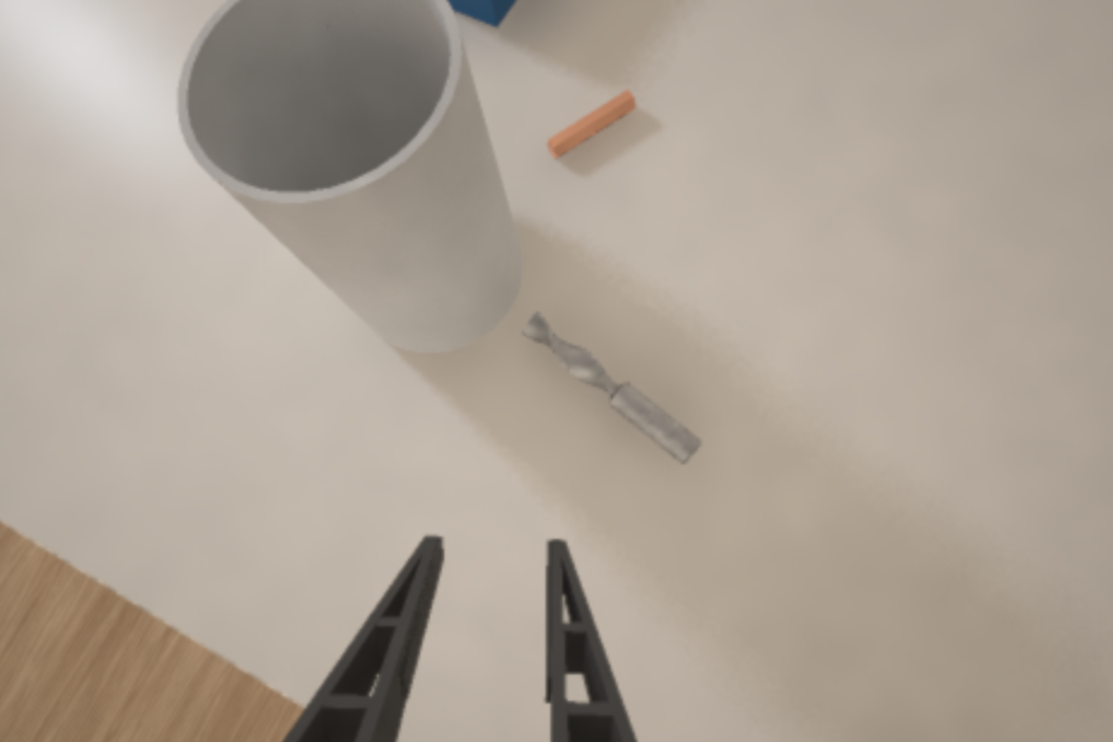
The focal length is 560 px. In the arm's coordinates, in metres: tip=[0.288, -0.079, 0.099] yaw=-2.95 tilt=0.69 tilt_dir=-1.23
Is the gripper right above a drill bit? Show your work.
Drill bit: at (621, 395)
Going straight down, the gripper lands at: (544, 550)
Offset right in the image ≈ 0.030 m
Offset up in the image ≈ 0.062 m
Image right, in the arm's axes = (cos(yaw), sin(yaw)) = (cos(-2.95), sin(-2.95)) = (-0.982, -0.190)
Image up, in the arm's axes = (-sin(yaw), cos(yaw)) = (0.190, -0.982)
Move = offset right × image right + offset up × image up = 0.030 × (-0.982, -0.190) + 0.062 × (0.190, -0.982) = (-0.018, -0.067) m
Target = tip + move = (0.288, -0.079) + (-0.018, -0.067) = (0.270, -0.146) m
Length of the move = √((-0.018)² + (-0.067)²) = 0.069 m
Lined up (within 0.02 m)? 0.069 ≥ 0.02, so no
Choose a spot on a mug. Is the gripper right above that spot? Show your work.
Mug: at (341, 109)
Going straight down, the gripper lands at: (544, 550)
Offset right in the image ≈ -0.074 m
Offset up in the image ≈ 0.159 m
Image right, in the arm's axes = (cos(yaw), sin(yaw)) = (cos(-2.95), sin(-2.95)) = (-0.982, -0.190)
Image up, in the arm's axes = (-sin(yaw), cos(yaw)) = (0.190, -0.982)
Move = offset right × image right + offset up × image up = -0.074 × (-0.982, -0.190) + 0.159 × (0.190, -0.982) = (0.103, -0.142) m
Target = tip + move = (0.288, -0.079) + (0.103, -0.142) = (0.391, -0.221) m
Length of the move = √(0.103² + (-0.142)²) = 0.175 m
Lined up (within 0.02 m)? 0.175 ≥ 0.02, so no
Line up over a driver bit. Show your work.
Driver bit: at (592, 124)
Going straight down, the gripper lands at: (544, 550)
Offset right in the image ≈ 0.017 m
Offset up in the image ≈ 0.195 m
Image right, in the arm's axes = (cos(yaw), sin(yaw)) = (cos(-2.95), sin(-2.95)) = (-0.982, -0.190)
Image up, in the arm's axes = (-sin(yaw), cos(yaw)) = (0.190, -0.982)
Move = offset right × image right + offset up × image up = 0.017 × (-0.982, -0.190) + 0.195 × (0.190, -0.982) = (0.020, -0.195) m
Target = tip + move = (0.288, -0.079) + (0.020, -0.195) = (0.308, -0.274) m
Length of the move = √(0.020² + (-0.195)²) = 0.196 m
Lined up to begin with (within 0.02 m)? 0.196 ≥ 0.02, so no
